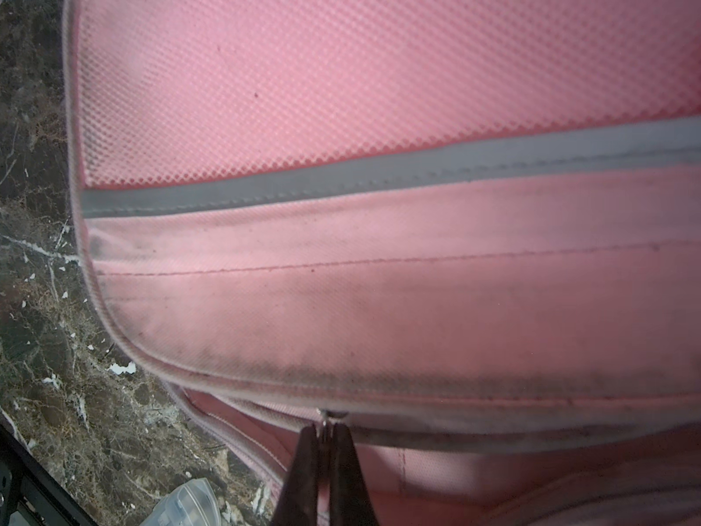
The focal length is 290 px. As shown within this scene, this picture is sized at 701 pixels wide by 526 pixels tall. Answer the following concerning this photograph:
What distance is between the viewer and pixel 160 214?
0.282 ft

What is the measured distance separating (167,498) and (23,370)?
213 mm

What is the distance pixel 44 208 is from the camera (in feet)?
0.838

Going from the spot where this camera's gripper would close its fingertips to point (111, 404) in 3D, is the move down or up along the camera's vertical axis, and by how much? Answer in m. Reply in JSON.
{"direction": "down", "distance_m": 0.060}

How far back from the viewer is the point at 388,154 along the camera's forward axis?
7.2 cm

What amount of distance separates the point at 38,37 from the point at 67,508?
1.378ft

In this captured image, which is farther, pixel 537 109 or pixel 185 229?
pixel 185 229

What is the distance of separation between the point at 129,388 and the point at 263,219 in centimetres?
23.8

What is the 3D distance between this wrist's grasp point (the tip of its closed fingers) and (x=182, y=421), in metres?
0.174

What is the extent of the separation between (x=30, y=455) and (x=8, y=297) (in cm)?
15.4

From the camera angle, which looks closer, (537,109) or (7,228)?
(537,109)

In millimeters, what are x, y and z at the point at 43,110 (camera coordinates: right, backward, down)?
(-293, -256, -137)

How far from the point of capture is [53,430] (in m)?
0.251

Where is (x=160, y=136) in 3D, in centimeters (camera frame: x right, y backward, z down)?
(-5.7, -8.4, -3.6)

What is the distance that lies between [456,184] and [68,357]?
349 millimetres

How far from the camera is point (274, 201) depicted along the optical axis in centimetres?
8.0

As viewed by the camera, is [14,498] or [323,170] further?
[14,498]

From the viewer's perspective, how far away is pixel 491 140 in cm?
6.7

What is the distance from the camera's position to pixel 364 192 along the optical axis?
74 millimetres

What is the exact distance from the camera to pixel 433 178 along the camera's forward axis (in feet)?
0.233

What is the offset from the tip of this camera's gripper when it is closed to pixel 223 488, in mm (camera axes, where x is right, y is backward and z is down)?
(-80, -105, 96)

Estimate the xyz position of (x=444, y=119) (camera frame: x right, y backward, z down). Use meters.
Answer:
(0.020, -0.068, -0.029)

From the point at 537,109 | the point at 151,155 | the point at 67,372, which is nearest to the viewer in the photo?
the point at 537,109

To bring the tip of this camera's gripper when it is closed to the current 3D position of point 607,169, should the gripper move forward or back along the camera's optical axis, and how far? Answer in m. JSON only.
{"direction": "back", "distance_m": 0.027}

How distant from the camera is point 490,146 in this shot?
0.067 m

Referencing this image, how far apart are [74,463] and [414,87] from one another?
0.383 m

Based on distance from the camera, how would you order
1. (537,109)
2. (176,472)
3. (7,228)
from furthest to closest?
(7,228) > (176,472) > (537,109)
